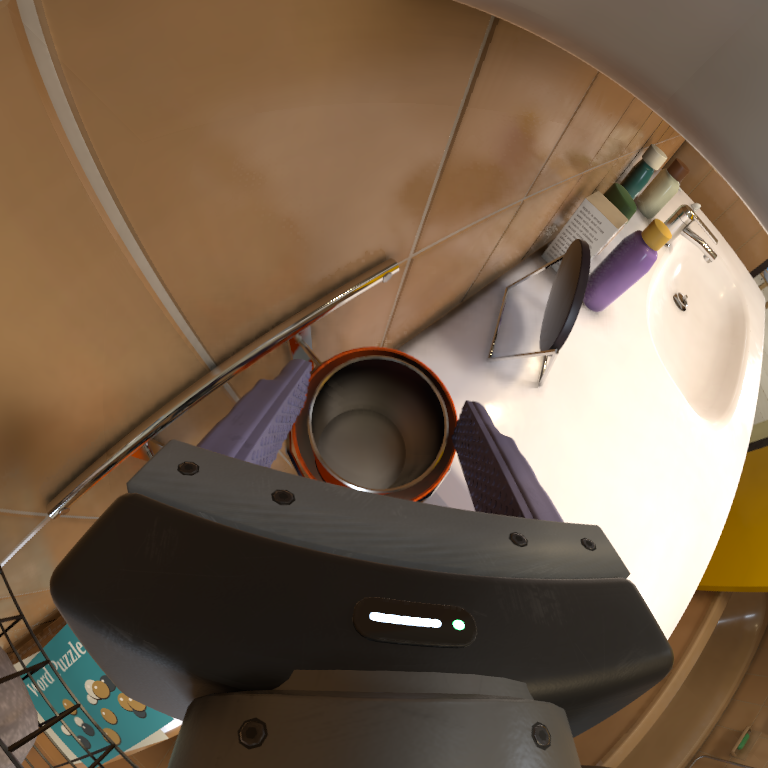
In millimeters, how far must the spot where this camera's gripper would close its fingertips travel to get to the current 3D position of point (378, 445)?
103

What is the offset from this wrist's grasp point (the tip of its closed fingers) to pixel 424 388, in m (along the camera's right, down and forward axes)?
(0.023, -0.007, 0.023)

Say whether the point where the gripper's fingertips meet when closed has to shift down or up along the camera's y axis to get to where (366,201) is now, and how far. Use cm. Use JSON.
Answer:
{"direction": "up", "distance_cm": 9.5}

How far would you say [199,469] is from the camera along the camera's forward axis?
0.213ft

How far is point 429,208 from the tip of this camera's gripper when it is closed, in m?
0.120

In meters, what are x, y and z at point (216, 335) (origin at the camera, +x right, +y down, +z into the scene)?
(-0.080, -0.023, 0.157)

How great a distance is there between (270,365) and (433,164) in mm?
157

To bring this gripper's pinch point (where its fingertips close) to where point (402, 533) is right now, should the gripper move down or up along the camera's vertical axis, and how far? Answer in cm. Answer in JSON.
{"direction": "down", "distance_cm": 1.9}

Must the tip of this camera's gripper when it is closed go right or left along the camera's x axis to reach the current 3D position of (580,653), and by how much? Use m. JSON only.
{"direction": "right", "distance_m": 0.032}

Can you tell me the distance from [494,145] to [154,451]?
0.280 metres

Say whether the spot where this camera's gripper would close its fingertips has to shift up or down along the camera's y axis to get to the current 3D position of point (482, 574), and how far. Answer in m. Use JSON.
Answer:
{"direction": "down", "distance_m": 0.026}

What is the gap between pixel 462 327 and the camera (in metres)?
0.429

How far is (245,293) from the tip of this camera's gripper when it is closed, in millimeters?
88

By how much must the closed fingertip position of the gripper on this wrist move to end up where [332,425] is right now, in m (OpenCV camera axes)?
(-0.041, 0.024, 0.095)

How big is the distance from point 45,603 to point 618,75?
55.1 centimetres

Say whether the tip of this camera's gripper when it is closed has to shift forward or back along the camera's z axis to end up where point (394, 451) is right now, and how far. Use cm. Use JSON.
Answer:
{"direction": "forward", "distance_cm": 9.5}

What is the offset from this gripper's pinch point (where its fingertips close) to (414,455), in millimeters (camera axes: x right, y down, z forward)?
(21, 42, 65)

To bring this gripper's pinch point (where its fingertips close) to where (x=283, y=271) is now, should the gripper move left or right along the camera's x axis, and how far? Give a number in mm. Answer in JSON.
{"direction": "left", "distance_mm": 47}

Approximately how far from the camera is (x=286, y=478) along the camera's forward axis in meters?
0.071

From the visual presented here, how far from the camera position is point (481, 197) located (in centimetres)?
22.9
